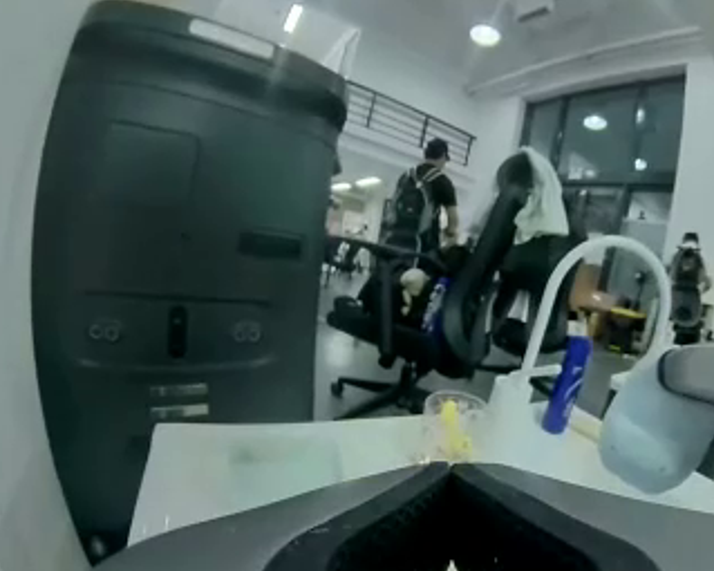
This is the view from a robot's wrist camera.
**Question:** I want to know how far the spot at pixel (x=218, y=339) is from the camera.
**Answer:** 58.9 cm

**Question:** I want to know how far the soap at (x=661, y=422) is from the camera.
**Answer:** 11.8 cm

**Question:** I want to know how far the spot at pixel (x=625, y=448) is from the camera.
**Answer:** 12.7 cm

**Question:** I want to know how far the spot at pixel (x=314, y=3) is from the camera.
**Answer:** 499.4 cm

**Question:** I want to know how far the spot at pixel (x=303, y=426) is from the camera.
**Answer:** 42.1 cm

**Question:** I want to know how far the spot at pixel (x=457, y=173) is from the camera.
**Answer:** 669.8 cm

